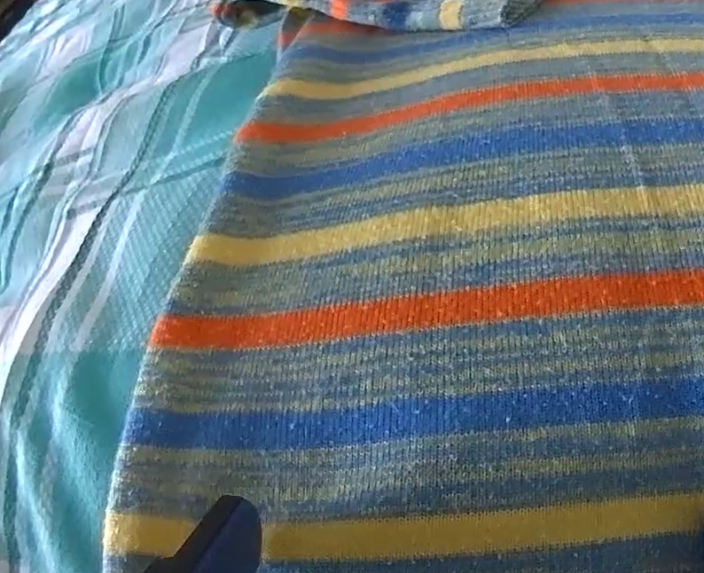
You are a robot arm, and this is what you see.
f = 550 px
- Could you check which is nearer to the camera, the spot at <67, 487> or the spot at <648, 365>?
- Of the spot at <67, 487> and the spot at <648, 365>, the one in front from the camera's view is the spot at <648, 365>.
- Could you check which is nearer to the camera, the spot at <456, 553> or the spot at <222, 461>?
- Of the spot at <456, 553> and the spot at <222, 461>, the one in front from the camera's view is the spot at <456, 553>.
- Could you check which is nearer to the camera, the spot at <342, 484> or the spot at <196, 388>?
- Of the spot at <342, 484> and the spot at <196, 388>, the one in front from the camera's view is the spot at <342, 484>.
- I want to know how far the spot at <389, 111> is from the camera.
- From the lens, the spot at <389, 111> is about 0.182 m away.
